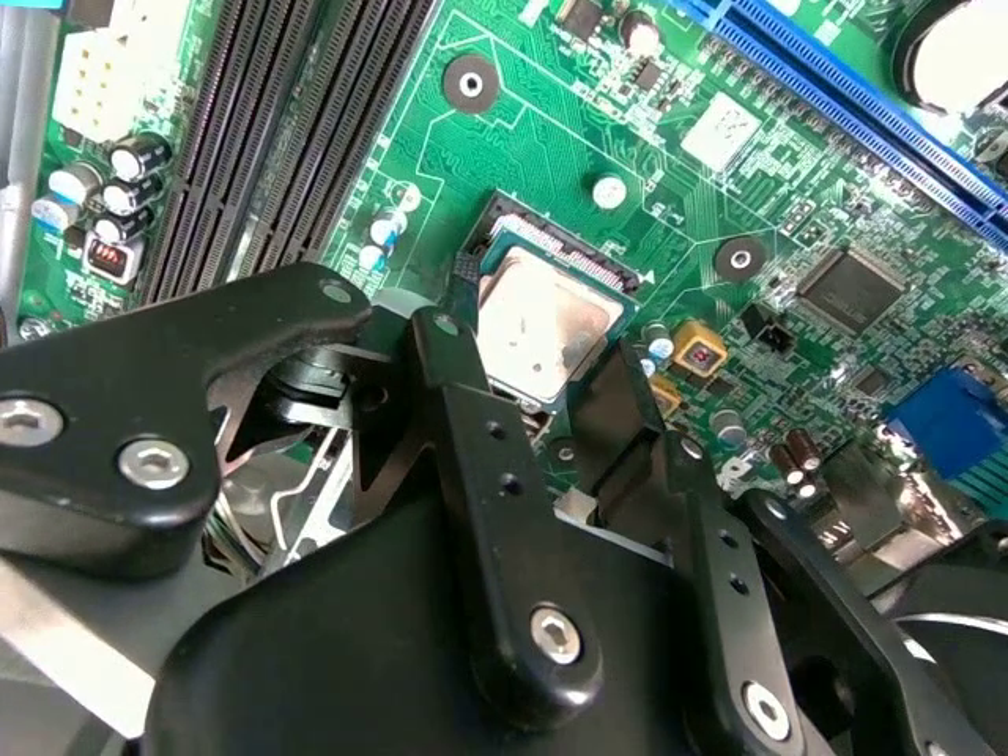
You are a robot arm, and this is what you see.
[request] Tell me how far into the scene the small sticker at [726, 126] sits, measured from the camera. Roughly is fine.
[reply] Around 5 in.
